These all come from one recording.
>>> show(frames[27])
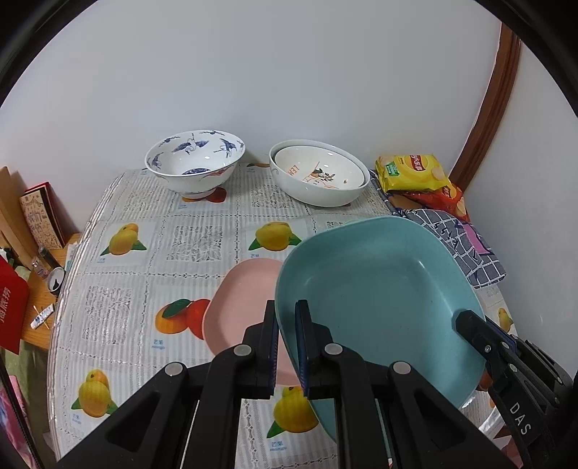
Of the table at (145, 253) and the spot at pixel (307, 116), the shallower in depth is the table at (145, 253).
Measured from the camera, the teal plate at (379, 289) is 14.8 cm away.
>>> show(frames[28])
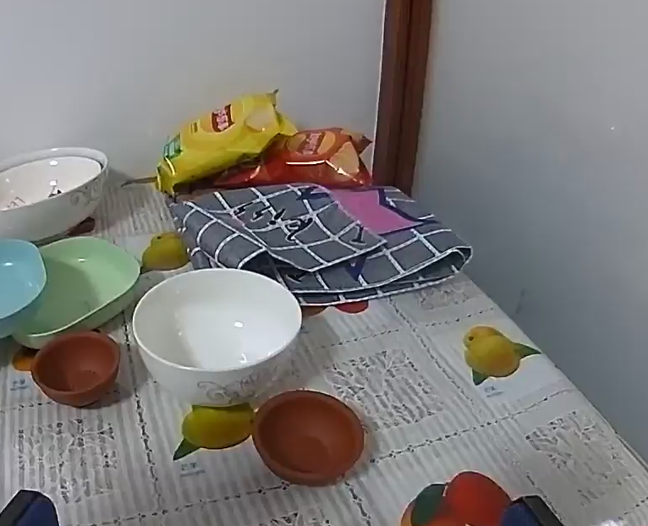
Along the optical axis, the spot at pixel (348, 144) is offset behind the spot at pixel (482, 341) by 19.3 cm.
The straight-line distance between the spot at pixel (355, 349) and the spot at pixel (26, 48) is 57.8 cm.
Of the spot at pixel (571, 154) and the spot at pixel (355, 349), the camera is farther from the spot at pixel (571, 154).
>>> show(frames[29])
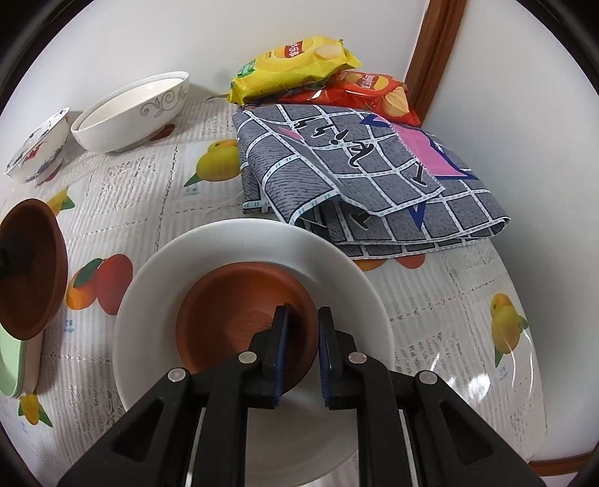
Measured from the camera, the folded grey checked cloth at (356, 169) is 19.3 cm away.
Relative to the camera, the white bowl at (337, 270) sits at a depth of 11.0 cm.
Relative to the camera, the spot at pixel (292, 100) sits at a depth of 28.7 cm.
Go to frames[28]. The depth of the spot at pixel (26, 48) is 57.9 cm.
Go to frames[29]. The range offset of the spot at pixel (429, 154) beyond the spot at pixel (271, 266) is 10.2 cm.
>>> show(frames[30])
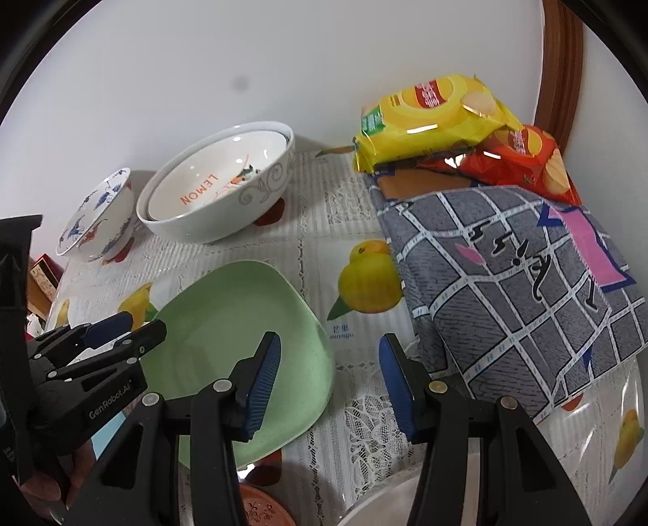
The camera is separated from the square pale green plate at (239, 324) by 18.3 cm.
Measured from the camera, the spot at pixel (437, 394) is 7.1 cm away.
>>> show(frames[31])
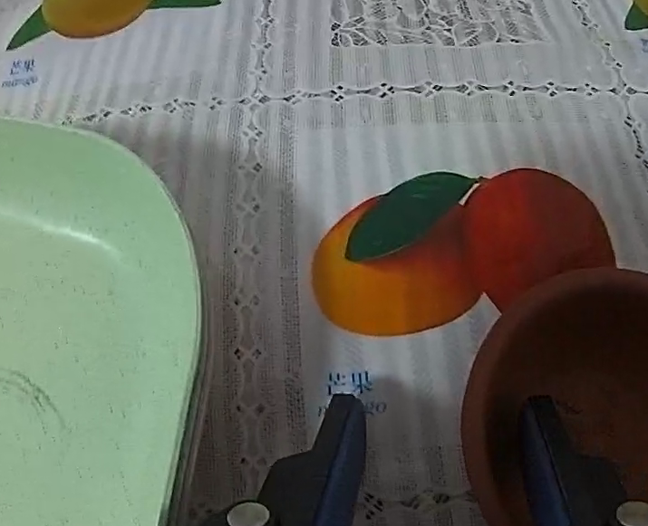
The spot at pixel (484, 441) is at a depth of 9.9 cm.
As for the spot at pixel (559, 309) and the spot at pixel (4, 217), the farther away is the spot at pixel (4, 217).
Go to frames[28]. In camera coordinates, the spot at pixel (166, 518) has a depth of 28.6 cm.
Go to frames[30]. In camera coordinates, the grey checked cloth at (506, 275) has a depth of 14.9 cm.
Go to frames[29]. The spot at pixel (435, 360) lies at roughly 14.1 cm from the camera.
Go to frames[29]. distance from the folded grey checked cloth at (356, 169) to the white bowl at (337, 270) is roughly 12.2 cm
